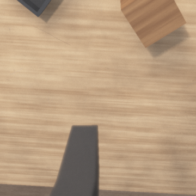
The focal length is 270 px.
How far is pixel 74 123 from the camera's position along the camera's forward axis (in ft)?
1.27

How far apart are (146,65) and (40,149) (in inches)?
8.19

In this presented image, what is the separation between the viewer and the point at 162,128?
383 mm

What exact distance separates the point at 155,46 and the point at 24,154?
0.847ft

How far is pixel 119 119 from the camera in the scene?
1.242 ft

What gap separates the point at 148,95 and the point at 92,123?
0.09 m

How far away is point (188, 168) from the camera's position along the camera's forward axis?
42.1 centimetres

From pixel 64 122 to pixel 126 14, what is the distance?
18.9 centimetres

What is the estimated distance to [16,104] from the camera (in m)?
0.38

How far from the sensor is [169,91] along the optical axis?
351mm

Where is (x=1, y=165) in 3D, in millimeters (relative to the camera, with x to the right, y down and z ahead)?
(-155, 109, 440)

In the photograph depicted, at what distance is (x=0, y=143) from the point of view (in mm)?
415

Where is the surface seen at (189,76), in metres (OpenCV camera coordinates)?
(0.116, -0.027, 0.338)

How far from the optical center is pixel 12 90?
1.193 feet
